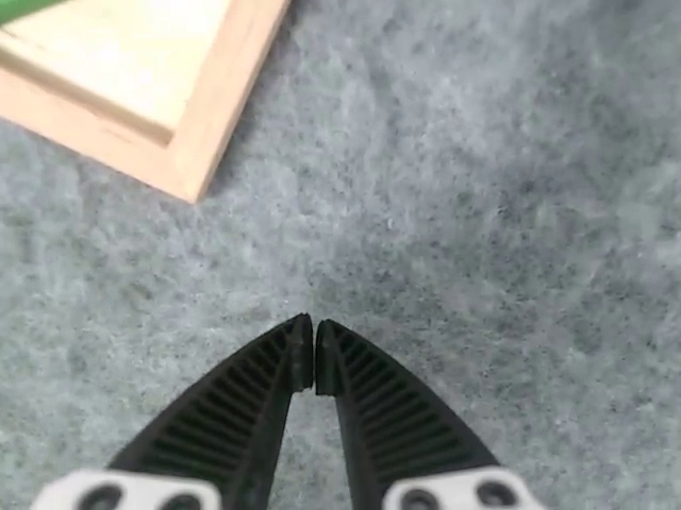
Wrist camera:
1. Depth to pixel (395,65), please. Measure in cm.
Roughly 12.3 cm.
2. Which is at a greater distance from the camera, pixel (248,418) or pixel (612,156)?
Probably pixel (612,156).
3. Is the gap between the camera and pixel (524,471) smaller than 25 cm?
yes
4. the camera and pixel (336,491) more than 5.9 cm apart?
yes
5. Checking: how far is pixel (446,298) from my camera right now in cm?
Its depth is about 13.6 cm.
